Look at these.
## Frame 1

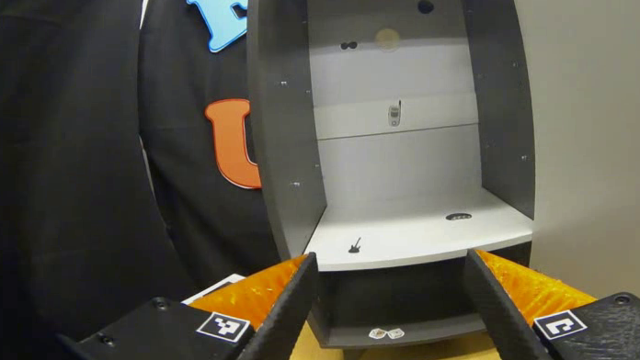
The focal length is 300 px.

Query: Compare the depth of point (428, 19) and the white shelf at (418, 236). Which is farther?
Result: point (428, 19)
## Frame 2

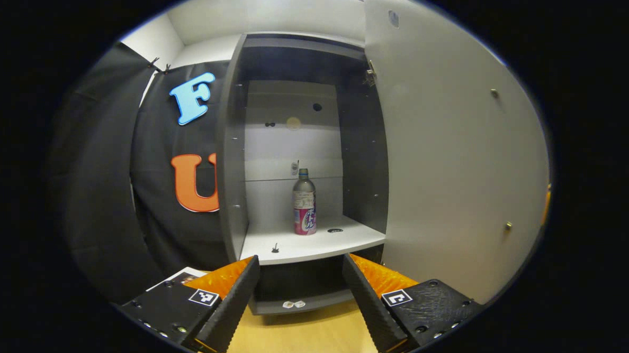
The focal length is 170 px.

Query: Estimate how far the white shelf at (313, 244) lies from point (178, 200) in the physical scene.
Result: 65.2 cm
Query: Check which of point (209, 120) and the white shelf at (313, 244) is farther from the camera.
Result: point (209, 120)
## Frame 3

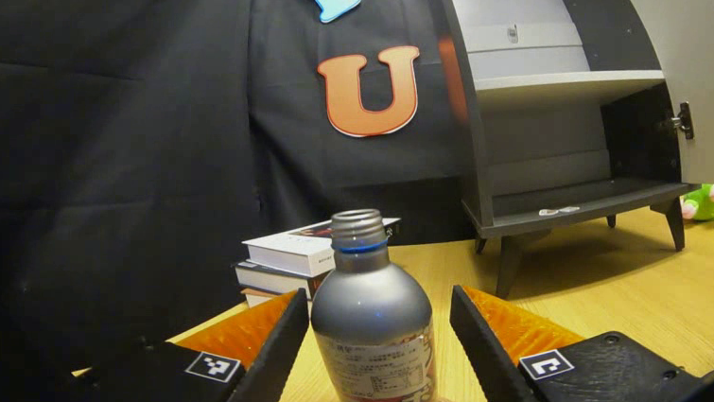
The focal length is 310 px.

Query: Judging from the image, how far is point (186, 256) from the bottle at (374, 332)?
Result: 78.1 cm
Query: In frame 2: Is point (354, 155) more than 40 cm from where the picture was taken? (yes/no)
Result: yes
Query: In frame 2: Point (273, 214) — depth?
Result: 54.3 cm
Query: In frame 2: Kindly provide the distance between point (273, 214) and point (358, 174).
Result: 31.3 cm
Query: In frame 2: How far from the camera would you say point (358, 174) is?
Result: 51.4 cm
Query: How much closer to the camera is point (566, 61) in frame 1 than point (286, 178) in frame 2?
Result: 35.6 cm
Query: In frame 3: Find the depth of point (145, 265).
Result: 64.4 cm
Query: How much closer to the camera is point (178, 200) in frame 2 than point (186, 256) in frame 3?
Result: 15.3 cm
